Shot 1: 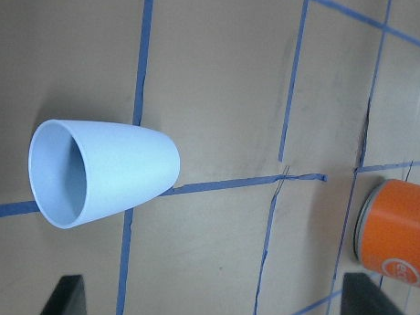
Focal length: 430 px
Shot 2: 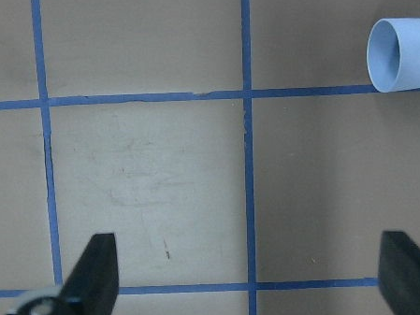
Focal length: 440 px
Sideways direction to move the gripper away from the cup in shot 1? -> right
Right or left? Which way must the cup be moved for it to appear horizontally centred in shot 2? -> left
